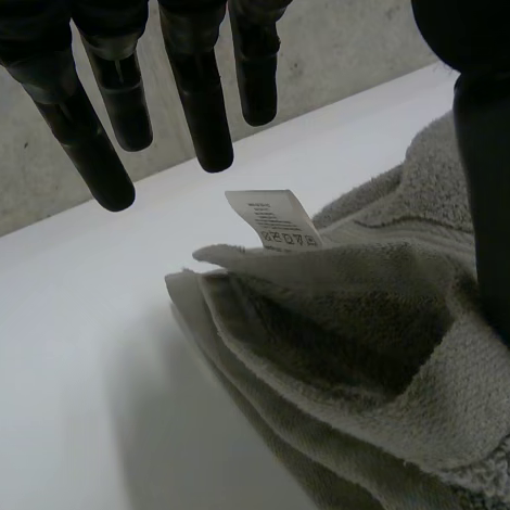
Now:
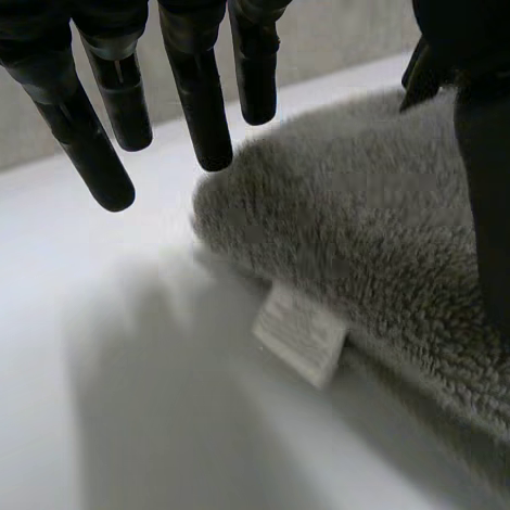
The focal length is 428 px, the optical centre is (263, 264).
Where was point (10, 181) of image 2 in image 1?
[93, 211]
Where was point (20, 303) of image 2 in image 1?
[131, 320]
